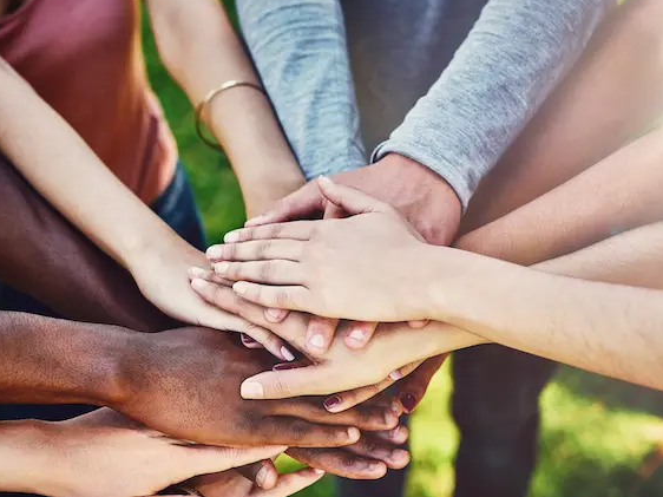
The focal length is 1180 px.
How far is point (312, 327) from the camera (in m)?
0.71
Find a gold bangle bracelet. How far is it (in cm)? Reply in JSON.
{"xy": [214, 96], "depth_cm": 82.4}
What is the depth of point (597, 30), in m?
0.75
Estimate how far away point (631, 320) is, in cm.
62.4
